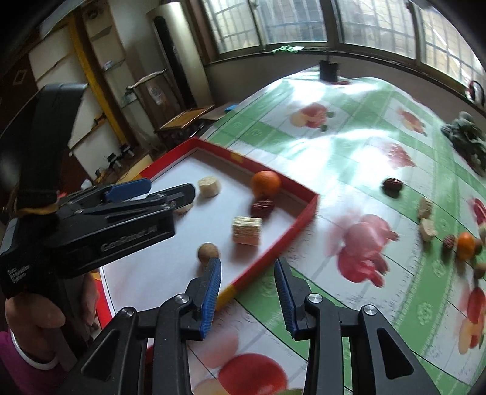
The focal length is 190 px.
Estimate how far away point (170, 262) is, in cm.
19.3
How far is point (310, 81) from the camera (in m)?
0.368
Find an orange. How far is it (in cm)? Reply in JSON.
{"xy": [265, 183], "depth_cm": 20.3}
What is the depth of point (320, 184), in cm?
22.9
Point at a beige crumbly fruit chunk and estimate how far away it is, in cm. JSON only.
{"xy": [247, 228], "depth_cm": 17.4}
